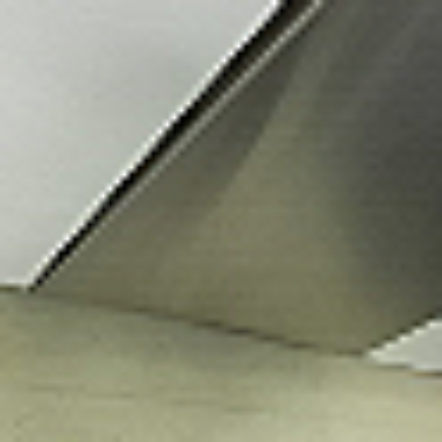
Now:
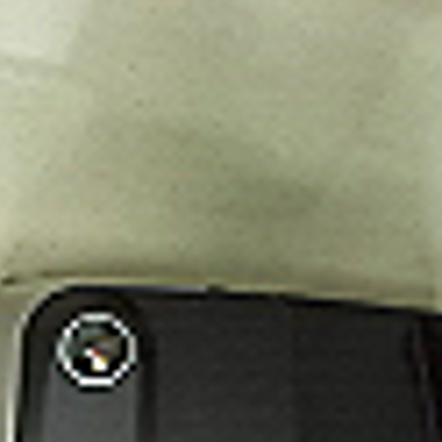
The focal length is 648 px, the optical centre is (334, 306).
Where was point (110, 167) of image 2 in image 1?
out of view
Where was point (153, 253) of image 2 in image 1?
out of view
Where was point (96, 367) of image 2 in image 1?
out of view
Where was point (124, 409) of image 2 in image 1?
out of view
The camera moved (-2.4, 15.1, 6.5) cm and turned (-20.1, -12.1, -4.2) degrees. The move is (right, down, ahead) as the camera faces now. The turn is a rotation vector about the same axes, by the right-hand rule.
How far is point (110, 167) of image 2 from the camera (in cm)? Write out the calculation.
Match in image 1: out of view, so can't triangulate
Depth by eye ~ 80.5 cm
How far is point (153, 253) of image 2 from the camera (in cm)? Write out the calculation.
Match in image 1: out of view, so can't triangulate
Depth by eye ~ 81.9 cm
